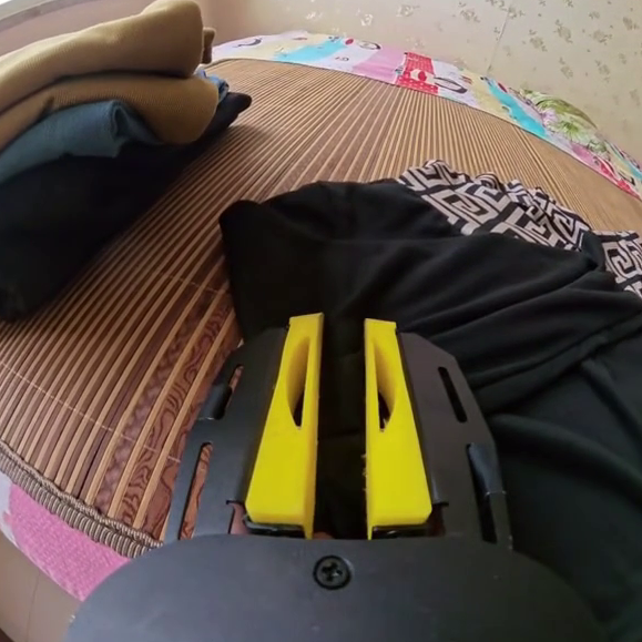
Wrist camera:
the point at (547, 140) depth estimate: 23.7 inches
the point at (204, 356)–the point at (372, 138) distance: 14.3 inches
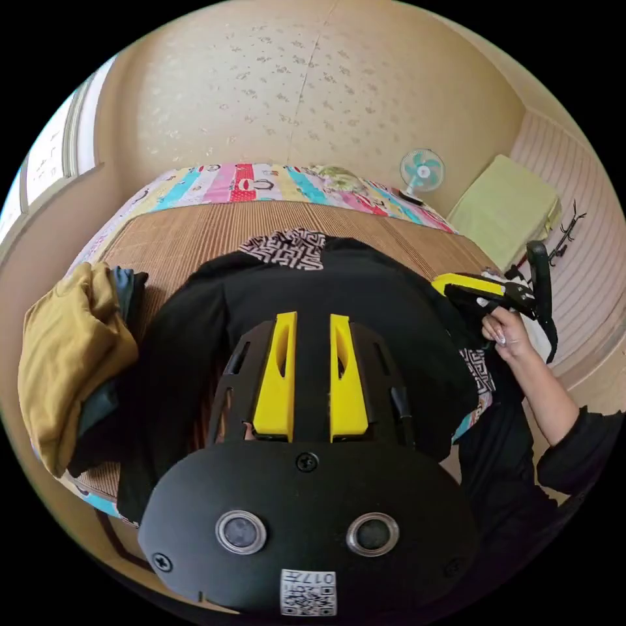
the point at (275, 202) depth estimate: 25.3 inches
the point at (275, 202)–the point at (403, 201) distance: 44.8 inches
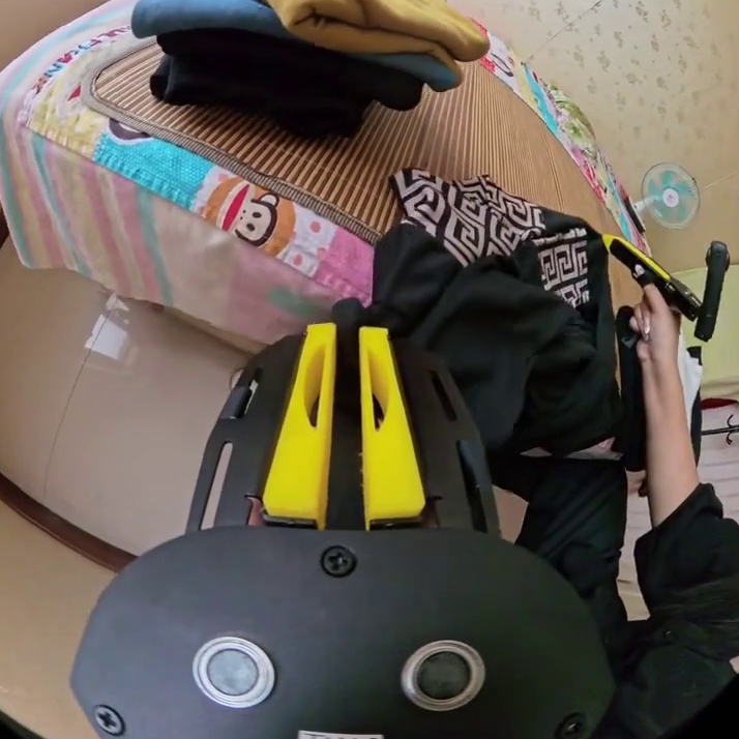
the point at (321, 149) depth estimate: 8.8 inches
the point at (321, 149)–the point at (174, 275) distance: 7.9 inches
